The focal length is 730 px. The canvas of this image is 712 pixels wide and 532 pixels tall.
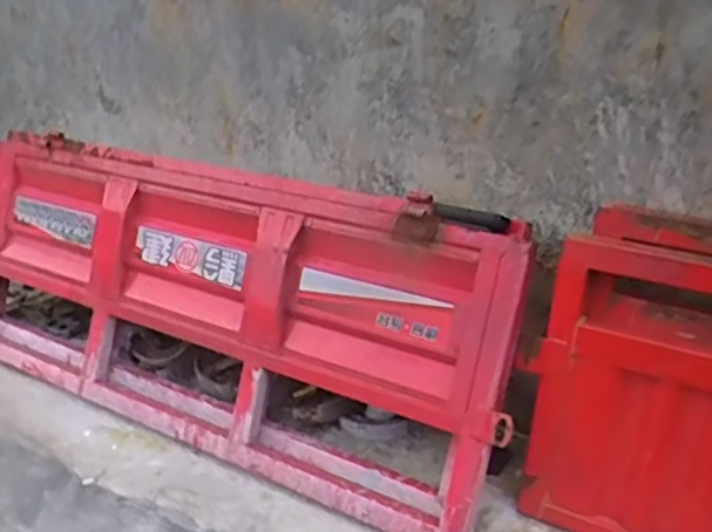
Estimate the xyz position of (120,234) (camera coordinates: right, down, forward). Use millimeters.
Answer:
(-477, -63, 1474)

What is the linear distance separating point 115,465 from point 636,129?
1045mm

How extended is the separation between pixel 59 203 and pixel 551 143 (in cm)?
105.2

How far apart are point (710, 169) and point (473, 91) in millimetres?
361

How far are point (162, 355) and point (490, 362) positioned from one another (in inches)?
30.75

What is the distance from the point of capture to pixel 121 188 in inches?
58.77

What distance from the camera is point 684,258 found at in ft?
3.246

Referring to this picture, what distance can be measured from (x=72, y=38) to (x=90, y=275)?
511 millimetres

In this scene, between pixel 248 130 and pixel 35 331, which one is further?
pixel 35 331

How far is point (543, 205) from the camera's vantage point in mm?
1176

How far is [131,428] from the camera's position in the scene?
1.414 meters

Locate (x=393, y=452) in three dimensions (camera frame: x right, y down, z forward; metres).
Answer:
(0.068, 0.342, 1.328)

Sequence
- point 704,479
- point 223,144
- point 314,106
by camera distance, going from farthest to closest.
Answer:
point 223,144, point 314,106, point 704,479

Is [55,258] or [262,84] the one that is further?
[55,258]

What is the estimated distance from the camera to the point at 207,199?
4.490ft

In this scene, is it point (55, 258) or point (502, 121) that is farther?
point (55, 258)

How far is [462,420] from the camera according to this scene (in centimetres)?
111.3

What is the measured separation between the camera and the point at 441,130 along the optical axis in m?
1.213

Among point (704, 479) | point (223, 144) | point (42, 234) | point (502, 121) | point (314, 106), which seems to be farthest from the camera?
point (42, 234)

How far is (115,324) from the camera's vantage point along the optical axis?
1.483 m

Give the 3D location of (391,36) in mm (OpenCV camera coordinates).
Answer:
(56, -369, 1195)

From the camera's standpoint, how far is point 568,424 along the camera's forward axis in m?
1.107

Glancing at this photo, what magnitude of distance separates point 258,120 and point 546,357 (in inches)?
27.15
